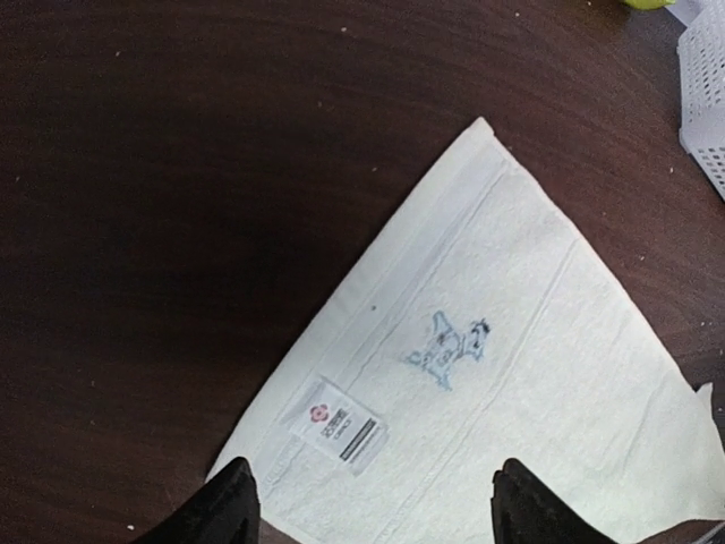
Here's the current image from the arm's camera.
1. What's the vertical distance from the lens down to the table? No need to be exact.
about 18 cm
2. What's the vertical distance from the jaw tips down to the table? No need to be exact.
about 9 cm
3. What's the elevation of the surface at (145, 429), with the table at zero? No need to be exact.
about 0 cm
